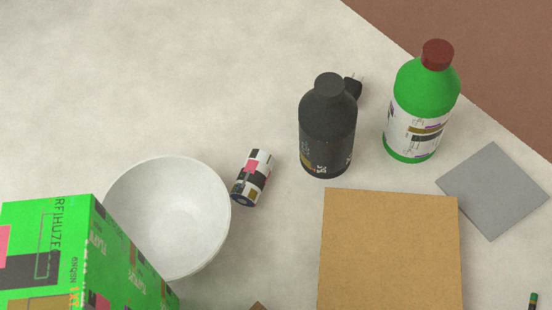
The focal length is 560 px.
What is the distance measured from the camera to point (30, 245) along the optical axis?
1.141 feet

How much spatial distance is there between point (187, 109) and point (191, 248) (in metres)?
0.188

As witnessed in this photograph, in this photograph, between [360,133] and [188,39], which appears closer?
[360,133]

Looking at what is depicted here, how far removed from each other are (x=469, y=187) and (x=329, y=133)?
0.192 m

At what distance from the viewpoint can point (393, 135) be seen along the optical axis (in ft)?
2.098

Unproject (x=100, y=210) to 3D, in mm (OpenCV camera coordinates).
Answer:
(-117, 37, 377)

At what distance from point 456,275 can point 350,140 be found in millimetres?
177

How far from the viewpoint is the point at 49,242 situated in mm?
348

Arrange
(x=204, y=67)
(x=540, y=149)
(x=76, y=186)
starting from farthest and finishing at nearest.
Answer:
(x=540, y=149) > (x=204, y=67) > (x=76, y=186)

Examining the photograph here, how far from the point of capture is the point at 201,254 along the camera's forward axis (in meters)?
0.619

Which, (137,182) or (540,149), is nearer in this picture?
(137,182)

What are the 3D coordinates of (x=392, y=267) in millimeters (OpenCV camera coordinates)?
(121, 117, 584)

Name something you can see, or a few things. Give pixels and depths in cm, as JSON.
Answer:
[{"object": "tile", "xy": [492, 190], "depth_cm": 64.3}, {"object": "battery", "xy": [252, 178], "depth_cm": 63.6}, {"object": "bottle", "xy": [326, 127], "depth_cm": 57.1}]

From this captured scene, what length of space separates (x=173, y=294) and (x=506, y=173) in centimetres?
39.9

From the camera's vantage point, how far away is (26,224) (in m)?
0.355

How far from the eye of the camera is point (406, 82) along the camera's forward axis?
1.862 ft

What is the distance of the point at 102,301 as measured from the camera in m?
0.362

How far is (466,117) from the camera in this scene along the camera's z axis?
2.286 ft
